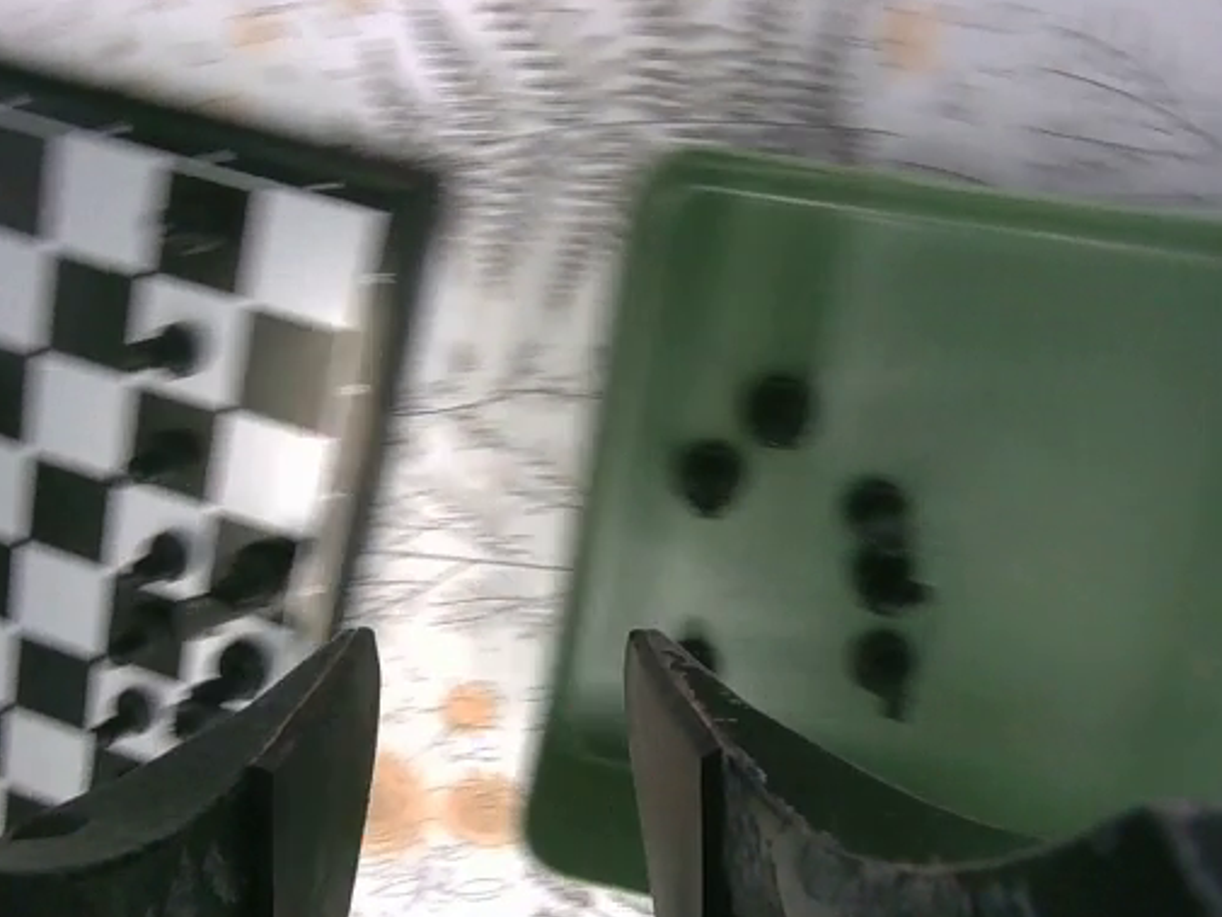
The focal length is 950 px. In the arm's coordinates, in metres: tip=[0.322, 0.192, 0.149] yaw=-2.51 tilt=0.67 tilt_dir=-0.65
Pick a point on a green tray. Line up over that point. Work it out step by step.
Green tray: at (935, 446)
Going straight down, the gripper lands at: (603, 497)
Gap right in the picture ~ 0.090 m
Gap up in the picture ~ 0.017 m
Picture right, in the arm's axes = (cos(yaw), sin(yaw)) = (cos(-2.51), sin(-2.51)) = (-0.807, -0.590)
Picture up, in the arm's axes = (-sin(yaw), cos(yaw)) = (0.590, -0.807)
Move = gap right * picture right + gap up * picture up = 0.090 * (-0.807, -0.590) + 0.017 * (0.590, -0.807) = (-0.063, -0.067) m
Goal = tip + move = (0.322, 0.192) + (-0.063, -0.067) = (0.259, 0.125) m
Length of the move = sqrt((-0.063)**2 + (-0.067)**2) = 0.092 m
Lined up before moving (within 0.02 m)? 0.092 >= 0.02, so no
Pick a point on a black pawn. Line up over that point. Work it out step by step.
Black pawn: at (170, 349)
Going straight down, the gripper lands at: (603, 497)
Gap right in the picture ~ -0.123 m
Gap up in the picture ~ 0.043 m
Picture right, in the arm's axes = (cos(yaw), sin(yaw)) = (cos(-2.51), sin(-2.51)) = (-0.807, -0.590)
Picture up, in the arm's axes = (-sin(yaw), cos(yaw)) = (0.590, -0.807)
Move = gap right * picture right + gap up * picture up = -0.123 * (-0.807, -0.590) + 0.043 * (0.590, -0.807) = (0.125, 0.038) m
Goal = tip + move = (0.322, 0.192) + (0.125, 0.038) = (0.447, 0.230) m
Length of the move = sqrt(0.125**2 + 0.038**2) = 0.131 m
Lined up before moving (within 0.02 m)? 0.131 >= 0.02, so no
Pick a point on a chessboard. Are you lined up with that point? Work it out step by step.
Chessboard: at (64, 342)
Going straight down, the gripper lands at: (603, 497)
Gap right in the picture ~ -0.160 m
Gap up in the picture ~ 0.045 m
Picture right, in the arm's axes = (cos(yaw), sin(yaw)) = (cos(-2.51), sin(-2.51)) = (-0.807, -0.590)
Picture up, in the arm's axes = (-sin(yaw), cos(yaw)) = (0.590, -0.807)
Move = gap right * picture right + gap up * picture up = -0.160 * (-0.807, -0.590) + 0.045 * (0.590, -0.807) = (0.156, 0.058) m
Goal = tip + move = (0.322, 0.192) + (0.156, 0.058) = (0.478, 0.250) m
Length of the move = sqrt(0.156**2 + 0.058**2) = 0.166 m
Lined up (within 0.02 m)? 0.166 >= 0.02, so no
